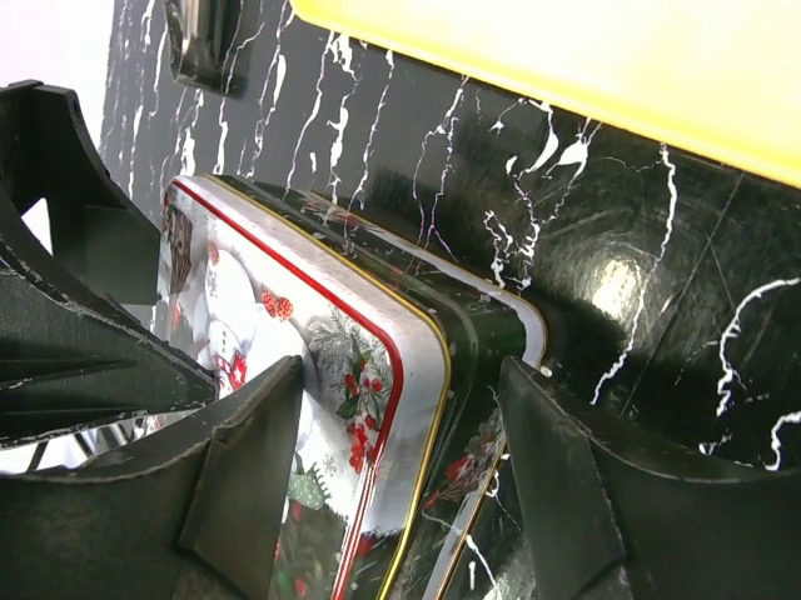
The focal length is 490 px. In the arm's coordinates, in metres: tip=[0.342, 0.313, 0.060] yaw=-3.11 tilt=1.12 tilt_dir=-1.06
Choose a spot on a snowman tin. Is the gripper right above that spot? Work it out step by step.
Snowman tin: pixel (273, 274)
Going straight down, the gripper lands at: (399, 369)
Error right in the picture: about -0.035 m
Error up in the picture: about 0.030 m
Picture right, in the arm's axes = (cos(yaw), sin(yaw)) = (cos(-3.11), sin(-3.11)) = (-1.000, -0.032)
Picture up, in the arm's axes = (-sin(yaw), cos(yaw)) = (0.032, -1.000)
Move = error right * picture right + error up * picture up = -0.035 * (-1.000, -0.032) + 0.030 * (0.032, -1.000) = (0.036, -0.029) m
Goal = tip + move = (0.342, 0.313) + (0.036, -0.029) = (0.378, 0.284) m
Length of the move = sqrt(0.036^2 + (-0.029)^2) = 0.046 m
Lined up (within 0.02 m)? 0.046 >= 0.02, so no
